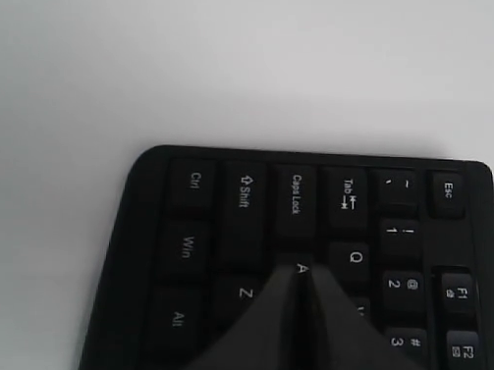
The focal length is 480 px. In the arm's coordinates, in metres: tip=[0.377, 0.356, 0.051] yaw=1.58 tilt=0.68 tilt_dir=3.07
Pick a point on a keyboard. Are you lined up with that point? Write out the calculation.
Keyboard: at (404, 229)
Spot straight below the gripper: (282, 333)
Error right in the picture ≈ 0.041 m
Error up in the picture ≈ 0.037 m
Picture right, in the arm's axes = (cos(yaw), sin(yaw)) = (cos(1.58), sin(1.58)) = (-0.009, 1.000)
Picture up, in the arm's axes = (-sin(yaw), cos(yaw)) = (-1.000, -0.009)
Move = error right · picture right + error up · picture up = 0.041 · (-0.009, 1.000) + 0.037 · (-1.000, -0.009) = (-0.037, 0.041) m
Goal = tip + move = (0.377, 0.356) + (-0.037, 0.041) = (0.340, 0.397) m
Distance to move = √((-0.037)² + 0.041²) = 0.055 m
Lined up (within 0.02 m)? 0.055 ≥ 0.02, so no
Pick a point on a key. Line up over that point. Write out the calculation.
Key: at (247, 179)
Spot straight below the gripper: (282, 333)
Error right in the picture ≈ -0.016 m
Error up in the picture ≈ 0.053 m
Picture right, in the arm's axes = (cos(yaw), sin(yaw)) = (cos(1.58), sin(1.58)) = (-0.009, 1.000)
Picture up, in the arm's axes = (-sin(yaw), cos(yaw)) = (-1.000, -0.009)
Move = error right · picture right + error up · picture up = -0.016 · (-0.009, 1.000) + 0.053 · (-1.000, -0.009) = (-0.053, -0.016) m
Goal = tip + move = (0.377, 0.356) + (-0.053, -0.016) = (0.324, 0.340) m
Distance to move = √((-0.053)² + (-0.016)²) = 0.055 m
Lined up before the move (within 0.02 m)? 0.055 ≥ 0.02, so no
